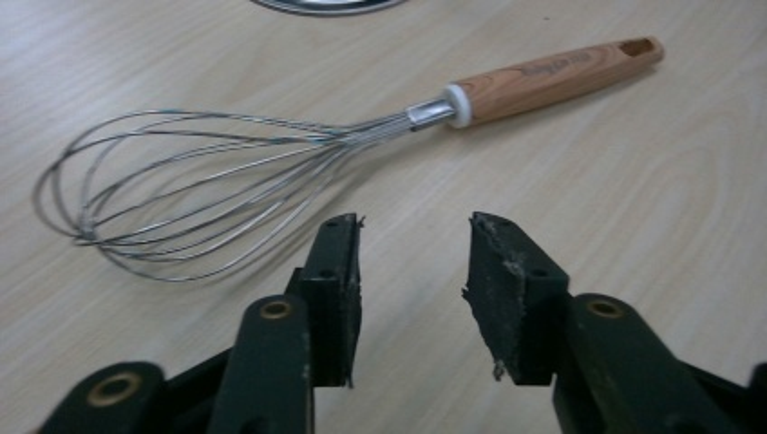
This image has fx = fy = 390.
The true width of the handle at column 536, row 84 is 2.0 cm.
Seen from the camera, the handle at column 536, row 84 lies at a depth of 17.5 cm.
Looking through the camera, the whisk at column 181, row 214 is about 15.7 cm away.
